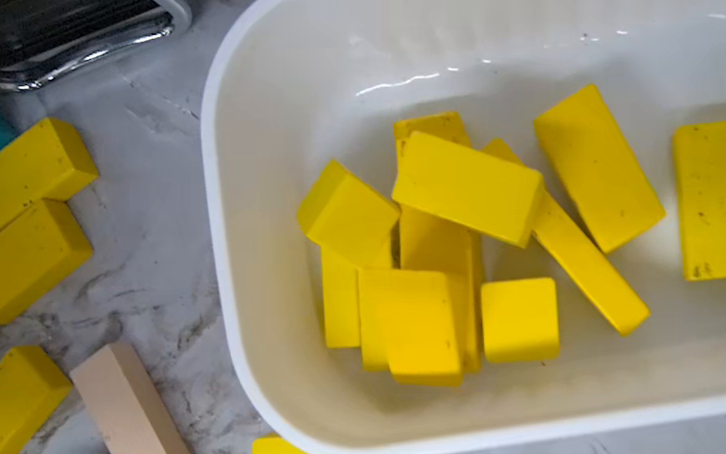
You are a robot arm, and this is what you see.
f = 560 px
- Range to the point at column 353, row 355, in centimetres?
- 25.1 centimetres
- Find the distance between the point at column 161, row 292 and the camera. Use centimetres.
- 30.8 centimetres
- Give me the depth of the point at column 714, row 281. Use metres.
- 0.210 metres
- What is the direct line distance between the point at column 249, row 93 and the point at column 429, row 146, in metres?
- 0.075 metres
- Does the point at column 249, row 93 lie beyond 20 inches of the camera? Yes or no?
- no
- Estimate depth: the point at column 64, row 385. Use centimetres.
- 31.5 centimetres
